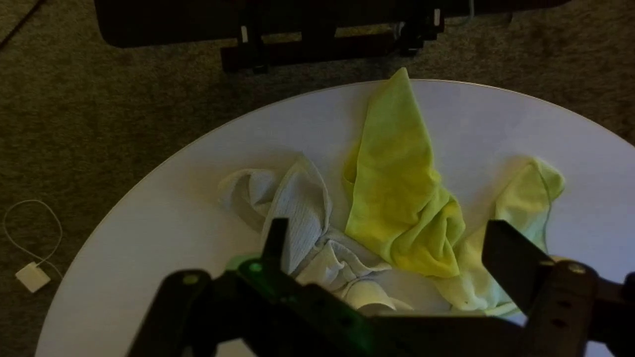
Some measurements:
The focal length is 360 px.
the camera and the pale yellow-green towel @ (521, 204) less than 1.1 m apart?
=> Yes
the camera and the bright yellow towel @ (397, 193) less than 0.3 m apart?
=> No
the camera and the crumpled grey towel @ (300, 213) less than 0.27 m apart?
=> No
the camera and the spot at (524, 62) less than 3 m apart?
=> Yes
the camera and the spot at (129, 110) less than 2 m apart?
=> Yes
